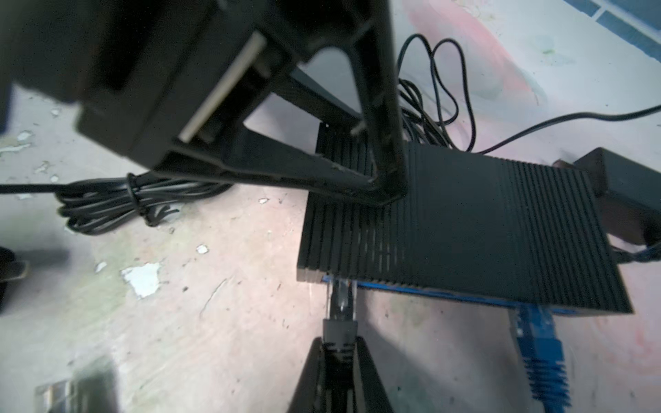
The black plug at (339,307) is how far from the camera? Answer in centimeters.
9.0cm.

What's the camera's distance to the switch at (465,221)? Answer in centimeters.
10.6cm.

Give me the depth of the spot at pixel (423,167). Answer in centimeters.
11.5cm.

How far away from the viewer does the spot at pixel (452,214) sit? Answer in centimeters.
10.6cm.

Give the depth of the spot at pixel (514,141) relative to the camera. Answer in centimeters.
16.9cm.

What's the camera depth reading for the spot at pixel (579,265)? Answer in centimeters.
10.2cm.

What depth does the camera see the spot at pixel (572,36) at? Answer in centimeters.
24.6cm.

